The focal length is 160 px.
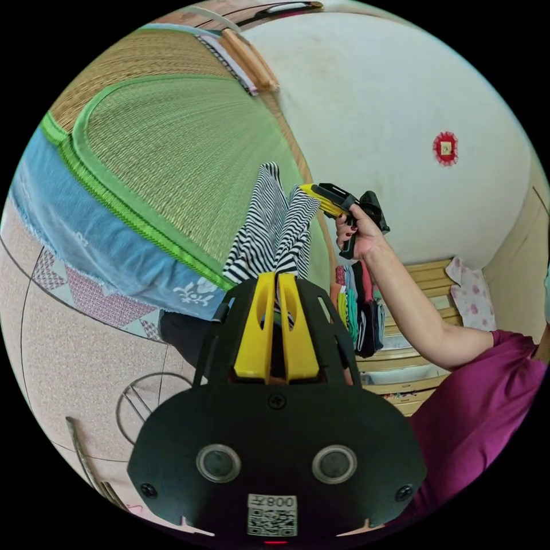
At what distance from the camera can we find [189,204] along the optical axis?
22.5 cm

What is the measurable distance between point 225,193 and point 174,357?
40.72 inches

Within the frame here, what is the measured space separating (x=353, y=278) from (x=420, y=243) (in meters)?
1.274

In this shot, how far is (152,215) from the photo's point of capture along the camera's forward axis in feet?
0.540

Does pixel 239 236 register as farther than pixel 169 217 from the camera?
Yes

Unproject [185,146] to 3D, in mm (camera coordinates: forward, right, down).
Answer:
(210, -172, -248)

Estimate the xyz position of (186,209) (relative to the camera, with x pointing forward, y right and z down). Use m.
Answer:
(0.219, -0.144, -0.110)

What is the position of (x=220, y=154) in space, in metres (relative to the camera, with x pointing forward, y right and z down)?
(0.304, -0.136, -0.297)

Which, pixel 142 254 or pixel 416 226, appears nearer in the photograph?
pixel 142 254

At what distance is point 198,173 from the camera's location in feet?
0.802

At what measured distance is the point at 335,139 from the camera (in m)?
1.031

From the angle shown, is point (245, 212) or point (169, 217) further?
point (245, 212)

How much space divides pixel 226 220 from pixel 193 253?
0.393ft

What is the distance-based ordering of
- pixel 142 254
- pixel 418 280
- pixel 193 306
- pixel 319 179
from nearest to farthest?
pixel 142 254, pixel 193 306, pixel 319 179, pixel 418 280

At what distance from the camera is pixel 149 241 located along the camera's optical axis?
0.171 m

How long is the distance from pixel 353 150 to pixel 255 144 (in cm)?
116.5

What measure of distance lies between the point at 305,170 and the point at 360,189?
26.29 inches

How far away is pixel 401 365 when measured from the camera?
5.911ft

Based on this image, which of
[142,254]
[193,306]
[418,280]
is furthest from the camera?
[418,280]

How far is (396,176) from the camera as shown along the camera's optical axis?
116.2 cm

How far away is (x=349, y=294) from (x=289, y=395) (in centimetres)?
153.3

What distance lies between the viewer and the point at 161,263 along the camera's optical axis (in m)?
0.204

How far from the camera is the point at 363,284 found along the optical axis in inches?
76.01
